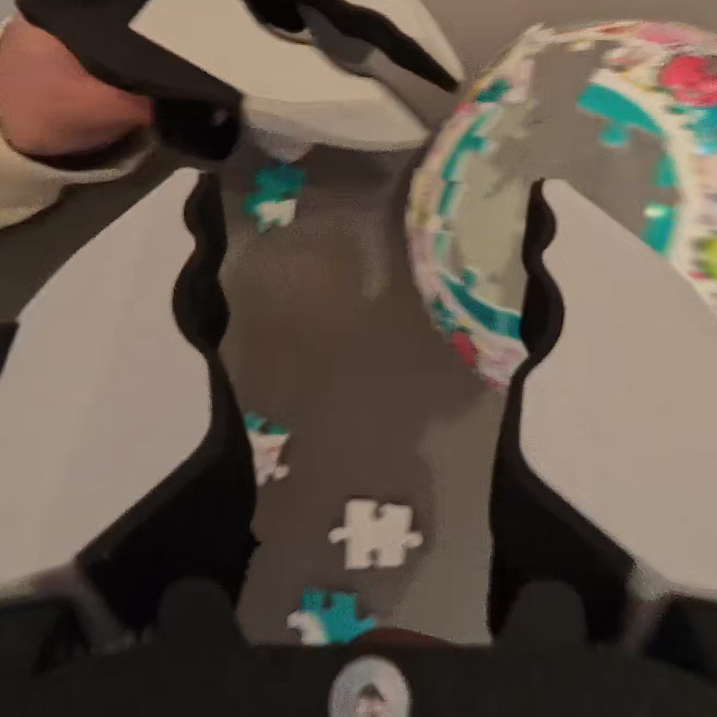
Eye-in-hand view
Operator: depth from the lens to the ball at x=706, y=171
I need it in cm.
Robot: Roughly 15.5 centimeters from the viewpoint.
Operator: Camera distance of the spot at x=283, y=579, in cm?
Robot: I'd estimate 33.9 centimeters.
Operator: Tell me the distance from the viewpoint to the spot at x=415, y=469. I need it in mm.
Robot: About 316 millimeters from the camera.
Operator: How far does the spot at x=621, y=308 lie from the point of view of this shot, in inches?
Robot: About 3.6 inches from the camera.
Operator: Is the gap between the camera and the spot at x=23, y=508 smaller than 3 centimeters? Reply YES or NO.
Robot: NO
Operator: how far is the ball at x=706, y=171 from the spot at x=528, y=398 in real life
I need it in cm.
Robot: The distance is about 11.1 centimeters.
